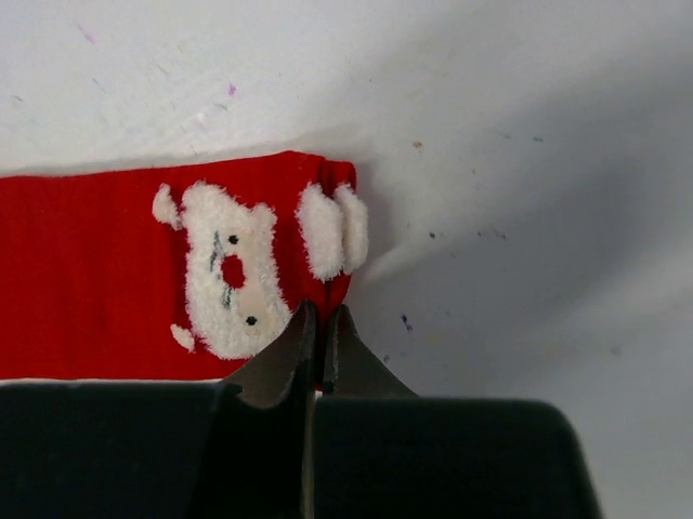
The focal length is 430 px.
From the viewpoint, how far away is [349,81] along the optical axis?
0.468ft

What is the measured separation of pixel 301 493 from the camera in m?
0.071

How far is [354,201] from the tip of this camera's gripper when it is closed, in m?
0.040

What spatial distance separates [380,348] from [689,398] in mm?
113

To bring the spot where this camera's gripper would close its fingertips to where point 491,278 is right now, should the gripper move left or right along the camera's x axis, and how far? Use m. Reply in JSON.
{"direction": "right", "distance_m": 0.058}

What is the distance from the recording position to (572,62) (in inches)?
5.33

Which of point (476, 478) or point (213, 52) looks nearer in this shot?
point (476, 478)

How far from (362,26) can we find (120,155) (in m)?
0.097

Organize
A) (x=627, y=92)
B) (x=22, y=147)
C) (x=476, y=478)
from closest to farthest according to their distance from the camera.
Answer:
(x=476, y=478), (x=627, y=92), (x=22, y=147)

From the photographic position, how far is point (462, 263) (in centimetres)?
15.0

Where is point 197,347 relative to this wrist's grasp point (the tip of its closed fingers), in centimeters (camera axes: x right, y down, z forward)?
(-4.7, 1.3, 0.3)

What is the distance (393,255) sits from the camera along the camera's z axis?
5.99 inches

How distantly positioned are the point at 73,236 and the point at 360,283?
0.105 metres

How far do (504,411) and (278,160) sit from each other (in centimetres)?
12.5

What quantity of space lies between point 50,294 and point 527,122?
0.593 ft

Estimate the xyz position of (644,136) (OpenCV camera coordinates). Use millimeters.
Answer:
(98, -41, 138)

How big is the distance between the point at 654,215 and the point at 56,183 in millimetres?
211

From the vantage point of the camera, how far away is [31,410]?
0.033 m

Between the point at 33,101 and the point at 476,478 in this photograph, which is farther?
the point at 33,101

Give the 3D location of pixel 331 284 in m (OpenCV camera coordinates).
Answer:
(-0.004, 0.007, 0.140)

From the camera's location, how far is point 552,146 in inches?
5.54

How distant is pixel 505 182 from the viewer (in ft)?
0.473

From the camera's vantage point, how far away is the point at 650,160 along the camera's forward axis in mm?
139

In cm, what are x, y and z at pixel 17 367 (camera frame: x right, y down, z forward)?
(-12.8, 4.1, 16.3)

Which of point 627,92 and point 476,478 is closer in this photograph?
point 476,478

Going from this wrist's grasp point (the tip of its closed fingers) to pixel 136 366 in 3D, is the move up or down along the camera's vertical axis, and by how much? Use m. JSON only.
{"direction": "down", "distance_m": 0.021}

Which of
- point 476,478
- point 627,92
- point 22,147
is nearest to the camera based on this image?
point 476,478
